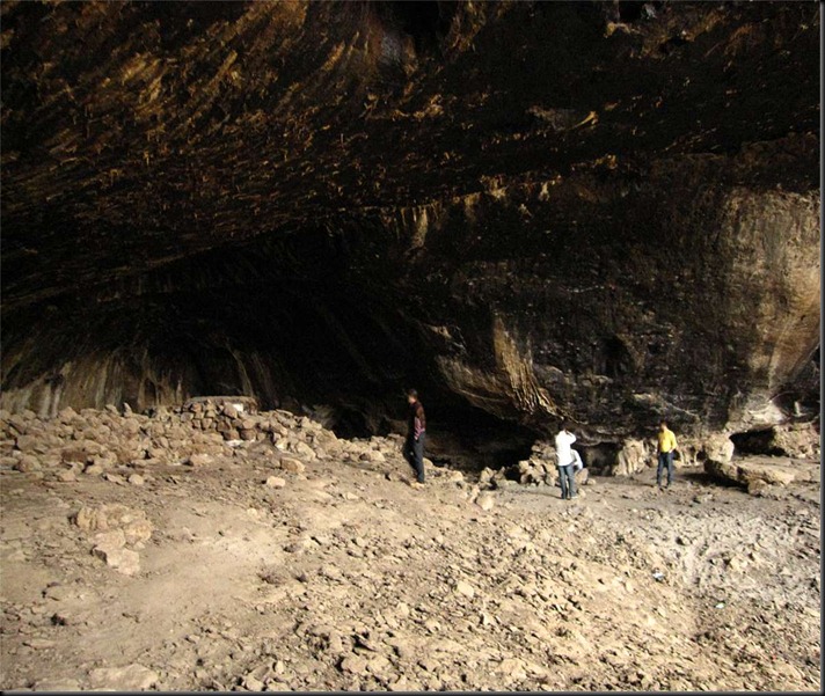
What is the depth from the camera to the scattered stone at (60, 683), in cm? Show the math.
Edges: (32, 686), (80, 684)
True span across the line of sight ≈ 21.0 cm
Apparent span = √((80 − 32)² + (686 − 684)²) = 48 px
Focal length ≈ 670 px
Distance from the camera = focal length × true span / apparent span = 670 × 21.0 / 48 = 293.1 cm
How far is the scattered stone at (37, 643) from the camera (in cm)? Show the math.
Edges: (23, 643), (55, 643)
True span across the line of sight ≈ 14.7 cm
Apparent span = 55 − 23 = 32 px
Distance from the camera = focal length × true span / apparent span = 670 × 14.7 / 32 = 307.8 cm
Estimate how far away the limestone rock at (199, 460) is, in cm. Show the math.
Edges: (187, 461), (212, 459)
True span across the line of sight ≈ 23.7 cm
Apparent span = √((212 − 187)² + (461 − 459)²) = 25 px
Distance from the camera = focal length × true span / apparent span = 670 × 23.7 / 25 = 635.2 cm
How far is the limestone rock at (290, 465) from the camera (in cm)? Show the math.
Edges: (279, 461), (305, 468)
True span across the line of sight ≈ 26.0 cm
Apparent span = √((305 − 279)² + (468 − 461)²) = 27 px
Distance from the camera = focal length × true span / apparent span = 670 × 26.0 / 27 = 645.2 cm
